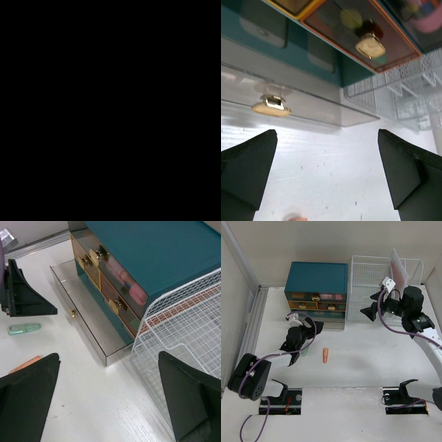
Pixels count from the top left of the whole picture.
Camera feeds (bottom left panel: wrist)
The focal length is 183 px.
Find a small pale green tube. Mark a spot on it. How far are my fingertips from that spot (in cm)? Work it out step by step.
Where the fingertips would meet: pixel (108, 356), depth ≈ 14.9 cm
Small pale green tube: pixel (24, 328), depth ≈ 49.2 cm
Ahead = object depth - fingertip depth = 49.2 - 14.9 = 34.3 cm
Right of the fingertips ≈ -24.1 cm
Down from the fingertips ≈ -3.1 cm
Distance = √(ahead² + right² + down²) = √(34.3² + (-24.1)² + (-3.1)²) = 42.0 cm
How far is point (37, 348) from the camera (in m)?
0.478
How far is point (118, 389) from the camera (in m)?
0.436
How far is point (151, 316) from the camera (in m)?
0.295
